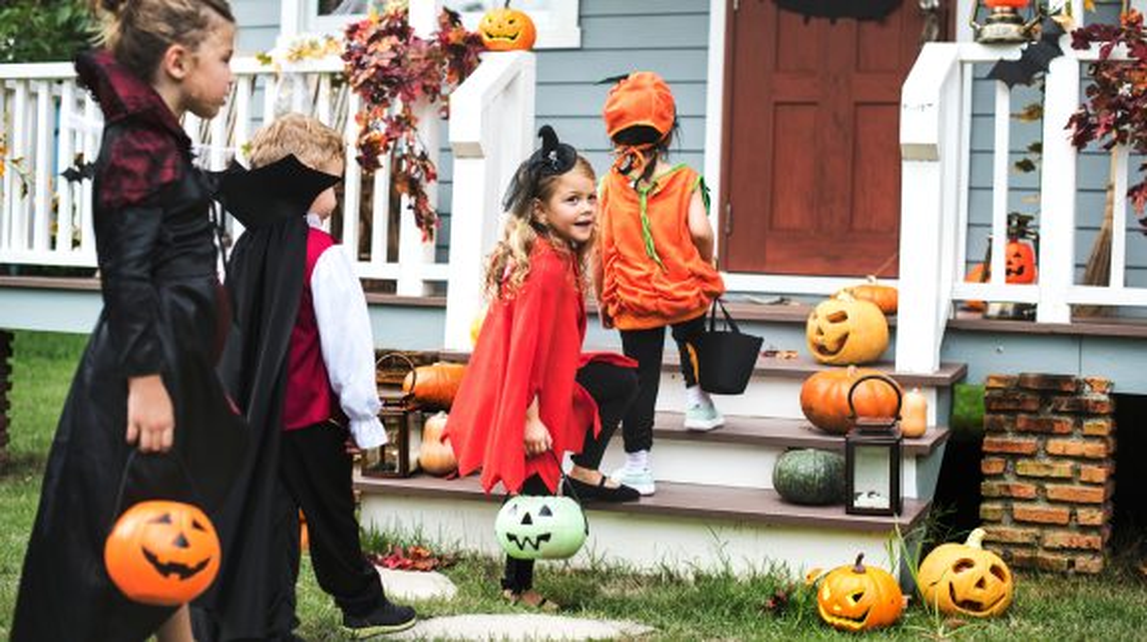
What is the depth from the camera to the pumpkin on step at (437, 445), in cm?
605.9
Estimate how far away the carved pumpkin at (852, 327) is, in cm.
639.5
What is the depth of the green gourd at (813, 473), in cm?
548.4
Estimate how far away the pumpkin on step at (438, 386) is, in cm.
628.1
